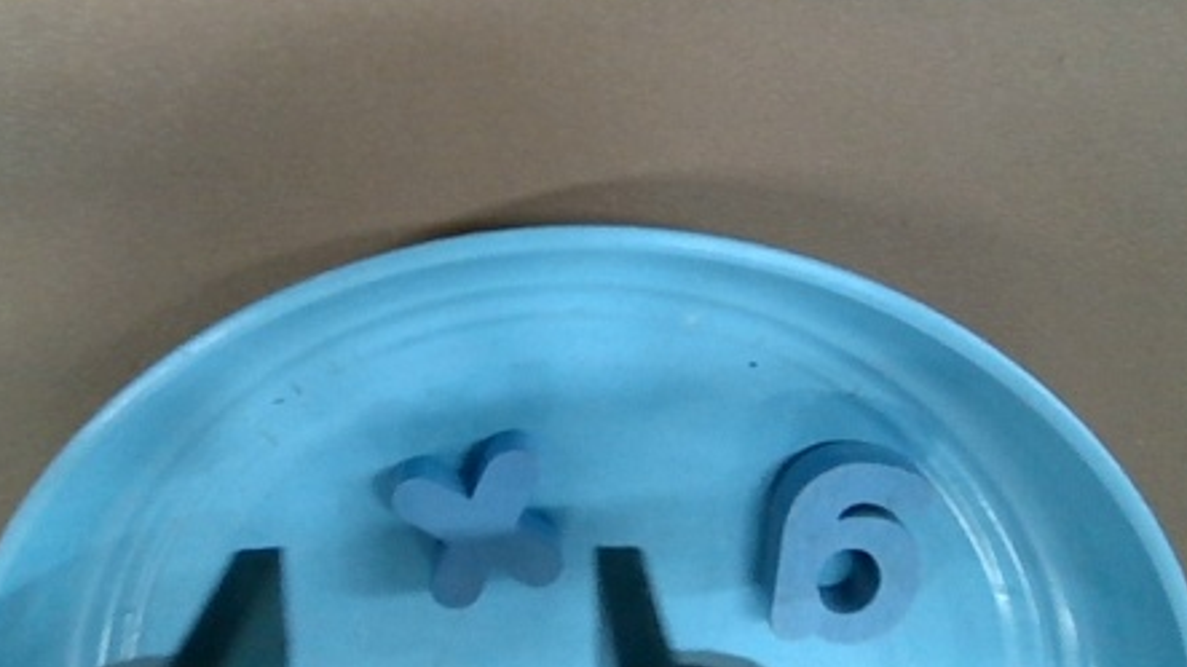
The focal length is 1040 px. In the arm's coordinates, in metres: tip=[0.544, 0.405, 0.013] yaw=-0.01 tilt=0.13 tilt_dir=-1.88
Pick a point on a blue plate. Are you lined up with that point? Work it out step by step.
Blue plate: at (1035, 459)
Spot straight below the gripper: (438, 580)
Gap right in the image ≈ 0.091 m
Gap up in the image ≈ 0.024 m
Image right, in the arm's axes = (cos(yaw), sin(yaw)) = (cos(-0.01), sin(-0.01)) = (1.000, -0.010)
Image up, in the arm's axes = (-sin(yaw), cos(yaw)) = (0.010, 1.000)
Move = gap right × image right + gap up × image up = 0.091 × (1.000, -0.010) + 0.024 × (0.010, 1.000) = (0.091, 0.023) m
Target = tip + move = (0.544, 0.405) + (0.091, 0.023) = (0.635, 0.428) m
Length of the move = √(0.091² + 0.023²) = 0.094 m
Lined up (within 0.02 m)? 0.094 ≥ 0.02, so no
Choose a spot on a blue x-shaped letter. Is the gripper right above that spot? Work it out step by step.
Blue x-shaped letter: at (478, 518)
Spot straight below the gripper: (438, 580)
Gap right in the image ≈ 0.006 m
Gap up in the image ≈ 0.010 m
Image right, in the arm's axes = (cos(yaw), sin(yaw)) = (cos(-0.01), sin(-0.01)) = (1.000, -0.010)
Image up, in the arm's axes = (-sin(yaw), cos(yaw)) = (0.010, 1.000)
Move = gap right × image right + gap up × image up = 0.006 × (1.000, -0.010) + 0.010 × (0.010, 1.000) = (0.006, 0.010) m
Target = tip + move = (0.544, 0.405) + (0.006, 0.010) = (0.550, 0.415) m
Length of the move = √(0.006² + 0.010²) = 0.012 m
Lined up (within 0.02 m)? 0.012 < 0.02, so yes
